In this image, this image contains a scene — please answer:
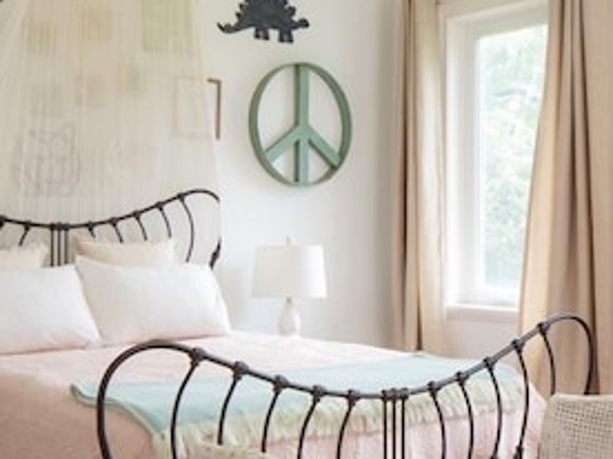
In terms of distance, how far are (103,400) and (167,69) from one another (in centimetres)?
197

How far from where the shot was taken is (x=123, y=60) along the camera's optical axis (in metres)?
3.71

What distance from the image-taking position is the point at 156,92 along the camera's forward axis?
12.4ft

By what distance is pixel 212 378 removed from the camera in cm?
270

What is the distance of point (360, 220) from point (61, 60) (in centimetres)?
204

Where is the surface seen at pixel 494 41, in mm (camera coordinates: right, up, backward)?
(928, 933, -4941)

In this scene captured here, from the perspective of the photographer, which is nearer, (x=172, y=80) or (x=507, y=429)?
(x=507, y=429)

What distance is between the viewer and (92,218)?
160 inches

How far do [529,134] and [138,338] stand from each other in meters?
2.20

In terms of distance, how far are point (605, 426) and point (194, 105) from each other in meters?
2.05

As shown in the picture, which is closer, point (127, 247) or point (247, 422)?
point (247, 422)

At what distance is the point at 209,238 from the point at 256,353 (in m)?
1.21

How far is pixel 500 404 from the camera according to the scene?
9.08ft

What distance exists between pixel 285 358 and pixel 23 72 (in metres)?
1.41

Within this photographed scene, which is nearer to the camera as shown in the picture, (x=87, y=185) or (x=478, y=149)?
(x=87, y=185)

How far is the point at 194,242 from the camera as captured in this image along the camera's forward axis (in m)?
4.41

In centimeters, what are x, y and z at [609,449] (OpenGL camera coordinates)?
(77, -56, -251)

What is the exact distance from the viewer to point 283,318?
4437 millimetres

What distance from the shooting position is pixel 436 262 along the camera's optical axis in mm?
4962

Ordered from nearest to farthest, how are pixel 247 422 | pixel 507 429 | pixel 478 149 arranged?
pixel 247 422 < pixel 507 429 < pixel 478 149

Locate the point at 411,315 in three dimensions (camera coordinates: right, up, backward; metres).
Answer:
(0.53, -0.44, -4.96)

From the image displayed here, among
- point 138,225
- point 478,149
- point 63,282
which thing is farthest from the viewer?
point 478,149

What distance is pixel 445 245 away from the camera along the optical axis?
197 inches
